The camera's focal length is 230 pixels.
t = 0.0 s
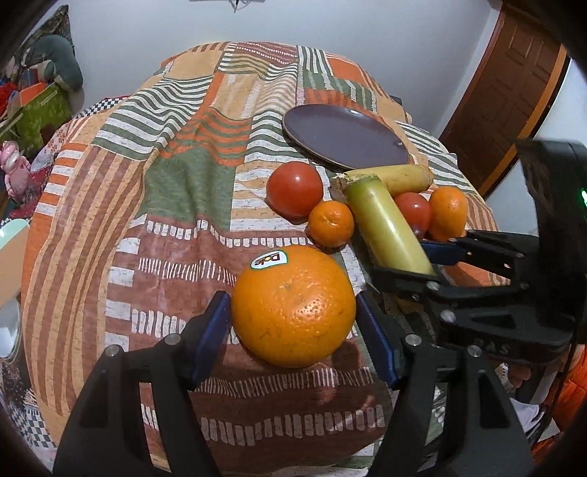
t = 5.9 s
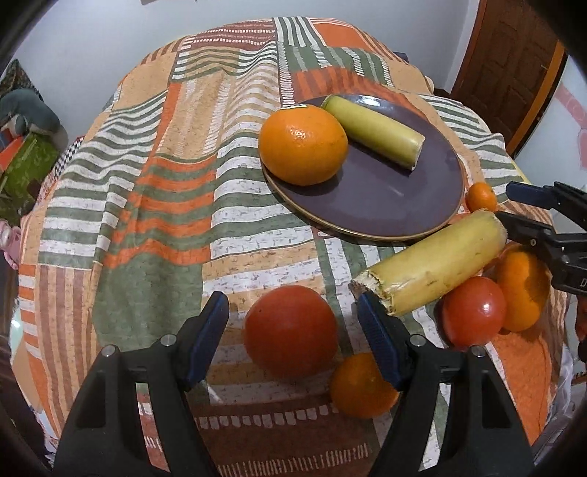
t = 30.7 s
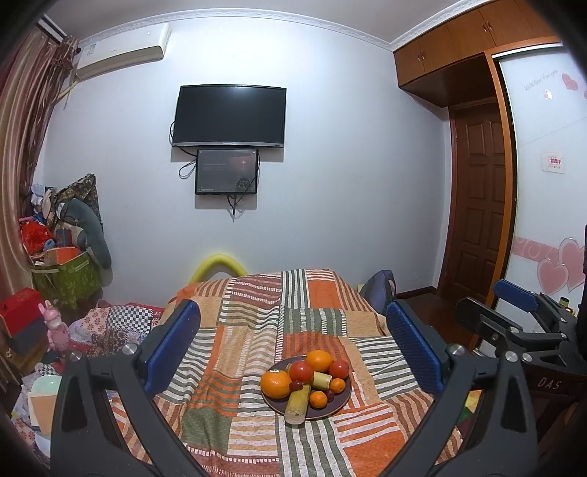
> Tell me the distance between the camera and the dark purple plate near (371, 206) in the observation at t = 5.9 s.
16.7 cm
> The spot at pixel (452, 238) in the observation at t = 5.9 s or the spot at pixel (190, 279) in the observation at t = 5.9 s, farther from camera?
the spot at pixel (190, 279) in the observation at t = 5.9 s
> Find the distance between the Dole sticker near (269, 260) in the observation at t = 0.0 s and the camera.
11.2 cm
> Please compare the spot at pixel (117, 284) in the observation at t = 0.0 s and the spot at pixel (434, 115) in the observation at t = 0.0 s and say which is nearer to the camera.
the spot at pixel (117, 284) in the observation at t = 0.0 s
